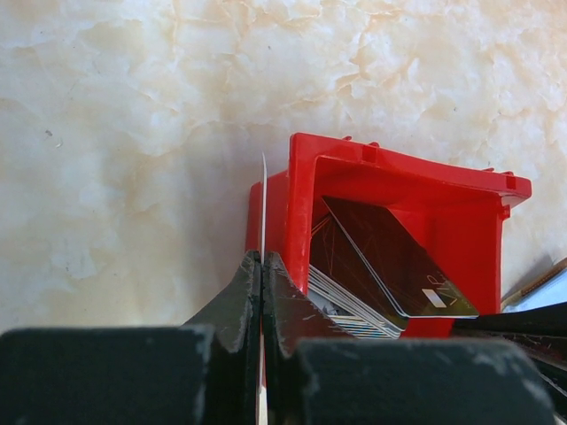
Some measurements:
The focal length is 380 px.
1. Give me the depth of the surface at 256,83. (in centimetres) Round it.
23 cm
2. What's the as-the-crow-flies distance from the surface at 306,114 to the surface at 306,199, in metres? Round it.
0.11 m
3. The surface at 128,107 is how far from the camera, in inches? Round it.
8 in
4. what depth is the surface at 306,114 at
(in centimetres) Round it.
25 cm
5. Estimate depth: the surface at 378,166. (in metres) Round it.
0.17 m
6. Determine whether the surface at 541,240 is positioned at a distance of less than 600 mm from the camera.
yes
